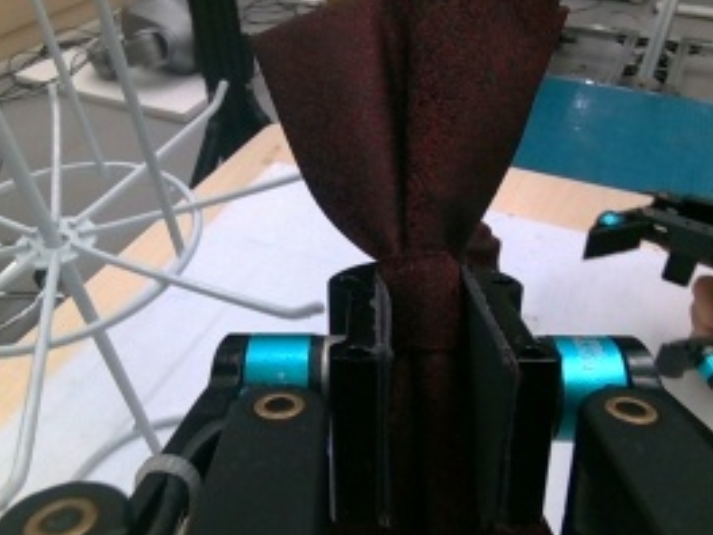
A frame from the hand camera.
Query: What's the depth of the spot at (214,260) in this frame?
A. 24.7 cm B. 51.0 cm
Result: B. 51.0 cm
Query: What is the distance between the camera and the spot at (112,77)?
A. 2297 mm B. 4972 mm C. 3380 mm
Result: A. 2297 mm
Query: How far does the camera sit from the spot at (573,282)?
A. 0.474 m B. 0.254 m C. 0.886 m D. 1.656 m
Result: A. 0.474 m
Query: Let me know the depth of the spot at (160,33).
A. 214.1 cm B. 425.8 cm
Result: A. 214.1 cm
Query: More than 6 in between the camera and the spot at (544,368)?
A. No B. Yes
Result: A. No
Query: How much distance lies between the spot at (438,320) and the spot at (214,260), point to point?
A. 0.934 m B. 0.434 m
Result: B. 0.434 m
